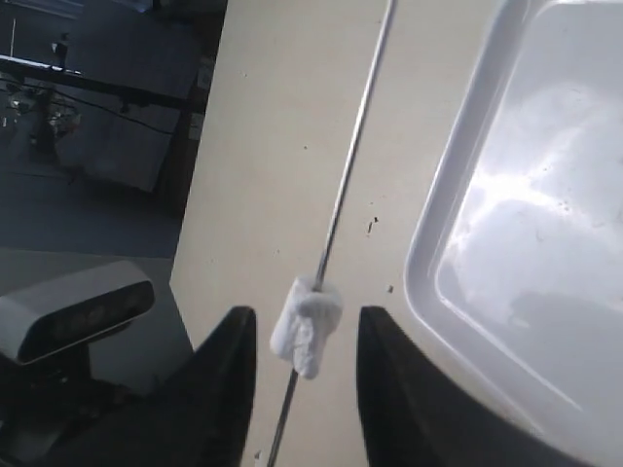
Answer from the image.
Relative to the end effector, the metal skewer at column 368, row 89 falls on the right.
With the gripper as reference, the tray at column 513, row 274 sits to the right.
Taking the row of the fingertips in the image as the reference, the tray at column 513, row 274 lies above it.
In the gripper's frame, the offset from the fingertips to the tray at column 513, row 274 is 9.5 cm right, 3.2 cm down and 9.5 cm forward.
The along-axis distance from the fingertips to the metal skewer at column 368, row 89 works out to 26.3 cm.
